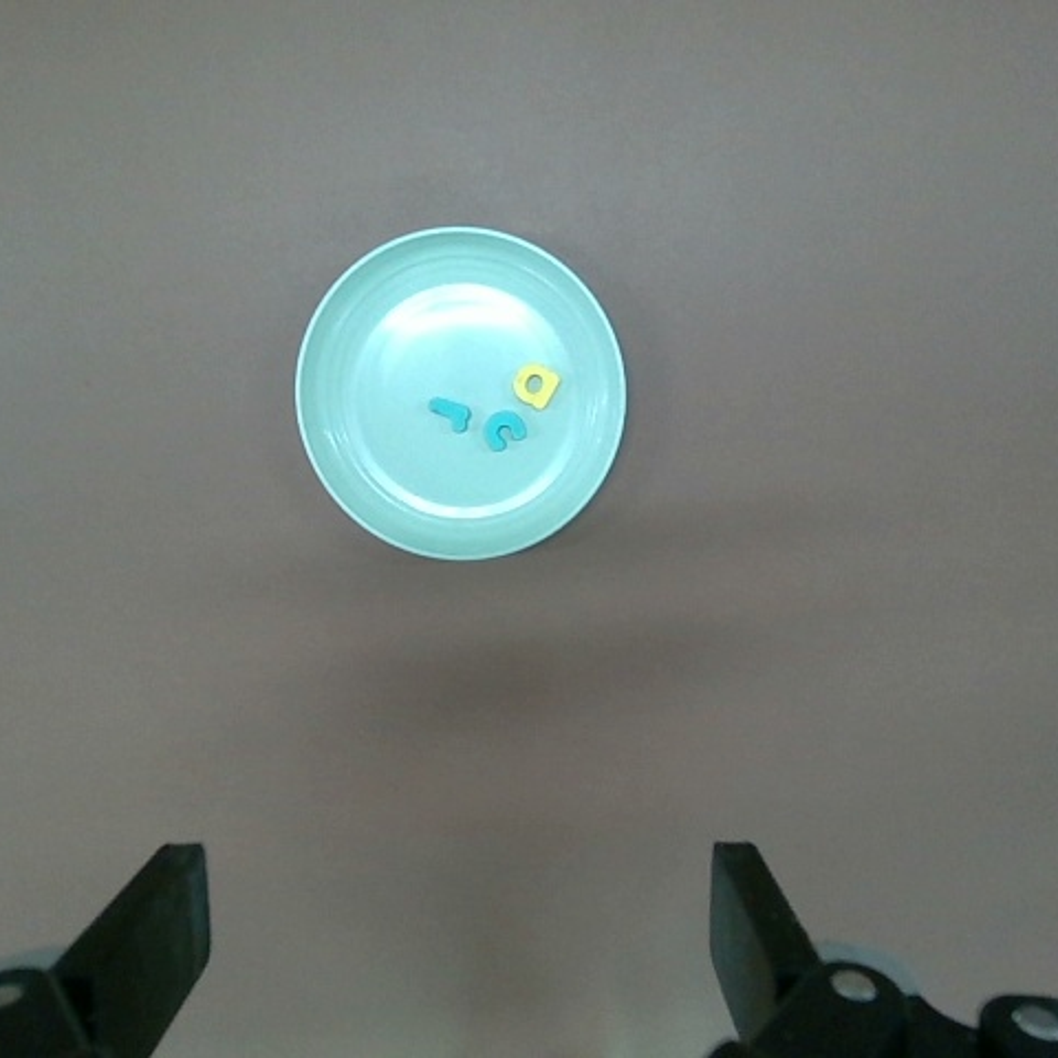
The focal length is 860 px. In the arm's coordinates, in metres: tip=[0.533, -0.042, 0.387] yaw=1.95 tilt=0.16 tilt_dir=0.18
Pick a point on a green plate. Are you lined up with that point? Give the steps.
Green plate: at (437, 347)
Going straight down, the gripper lands at: (517, 490)
Gap right in the picture ≈ -0.047 m
Gap up in the picture ≈ 0.089 m
Picture right, in the arm's axes = (cos(yaw), sin(yaw)) = (cos(1.95), sin(1.95)) = (-0.370, 0.929)
Picture up, in the arm's axes = (-sin(yaw), cos(yaw)) = (-0.929, -0.370)
Move = gap right * picture right + gap up * picture up = -0.047 * (-0.370, 0.929) + 0.089 * (-0.929, -0.370) = (-0.065, -0.077) m
New position = tip + move = (0.533, -0.042) + (-0.065, -0.077) = (0.468, -0.119) m
Distance to move = sqrt((-0.065)^2 + (-0.077)^2) = 0.101 m
Lined up (within 0.02 m)? 0.101 >= 0.02, so no
